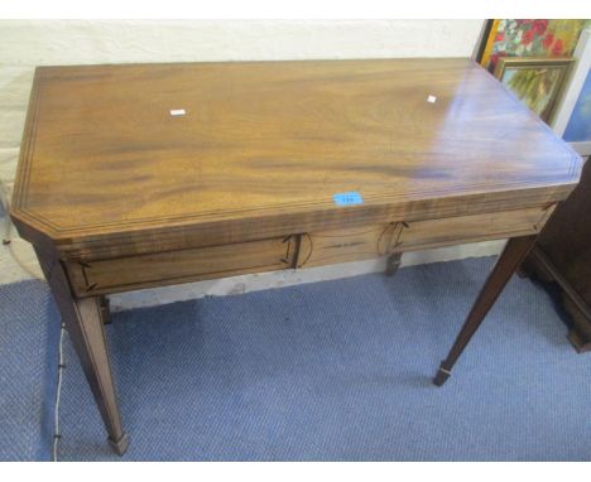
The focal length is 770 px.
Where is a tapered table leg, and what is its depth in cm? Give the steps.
Position in the image: (89, 345)
Edge pixels: (38, 249), (126, 448)
Size in the image = √((126 - 38)² + (448 - 249)²) = 218 px
Physical size ≈ 50.0 cm
Depth = focal length × physical size / size in the image = 770 × 50.0 / 218 = 176.6 cm
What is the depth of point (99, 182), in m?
1.63
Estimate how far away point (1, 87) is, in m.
1.94
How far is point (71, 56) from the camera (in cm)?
194.2
